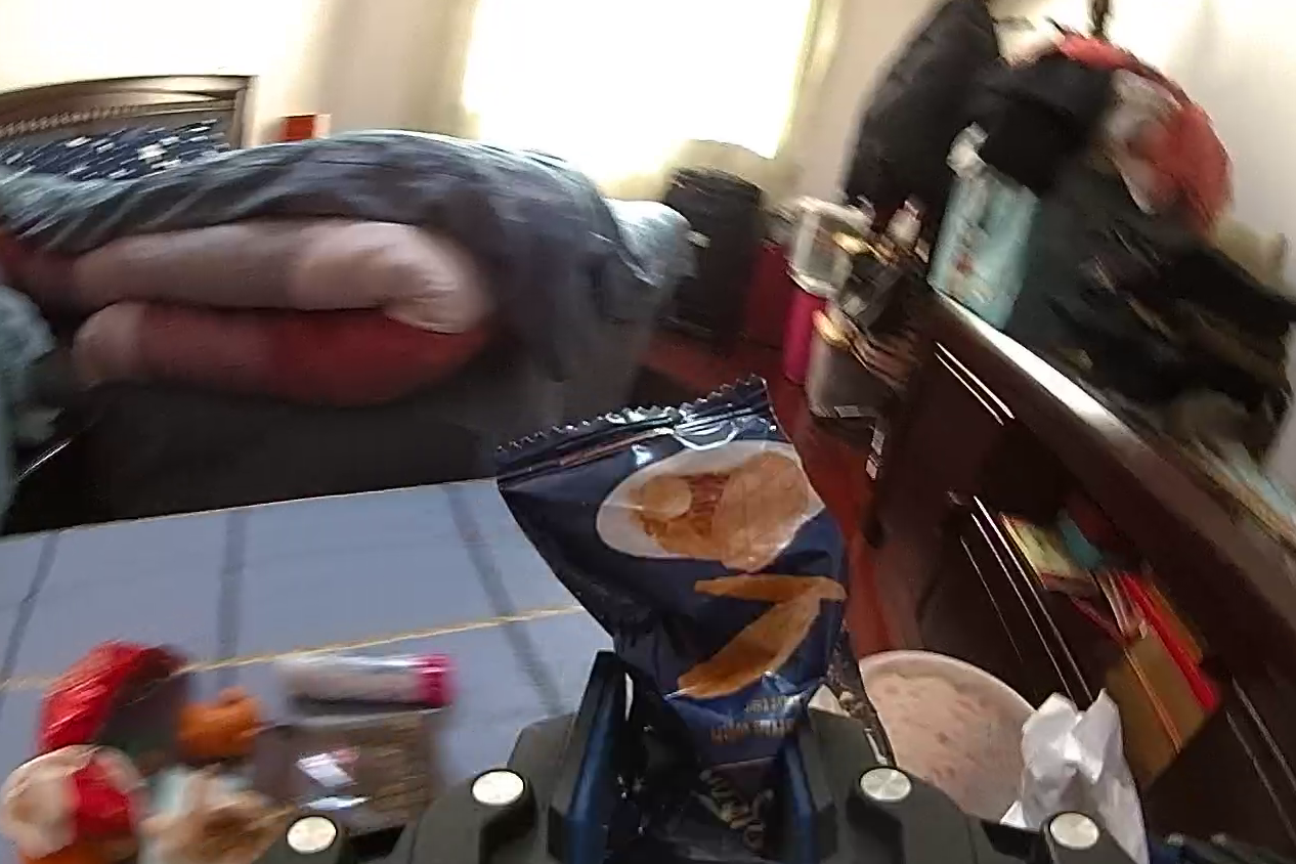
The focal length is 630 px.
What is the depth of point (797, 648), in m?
0.09
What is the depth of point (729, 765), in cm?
9.0
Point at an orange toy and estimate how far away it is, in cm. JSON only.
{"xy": [214, 731], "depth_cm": 20.6}
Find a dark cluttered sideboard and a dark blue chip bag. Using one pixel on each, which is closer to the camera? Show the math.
Dark cluttered sideboard: at (993, 435), depth ≈ 96.0 cm
Dark blue chip bag: at (686, 523), depth ≈ 9.4 cm
Depths: 9.4 < 96.0
Closer: dark blue chip bag
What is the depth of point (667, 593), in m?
0.09
